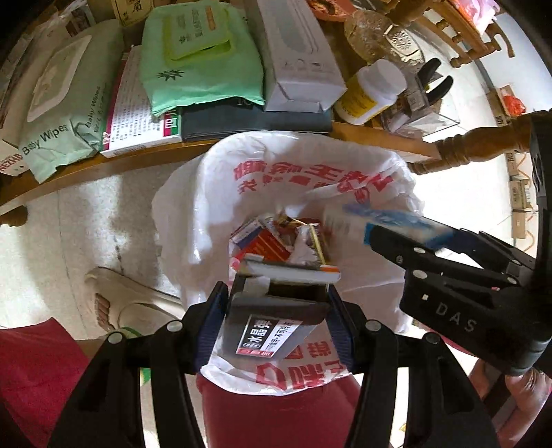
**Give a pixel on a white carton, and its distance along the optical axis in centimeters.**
(296, 51), 13.1 cm

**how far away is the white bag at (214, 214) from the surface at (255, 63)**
Looks like 13.5 cm.

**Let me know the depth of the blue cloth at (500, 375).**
I don't see the blue cloth anywhere in the frame.

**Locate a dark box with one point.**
(272, 322)

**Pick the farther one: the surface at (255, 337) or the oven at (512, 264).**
This photo doesn't show any oven.

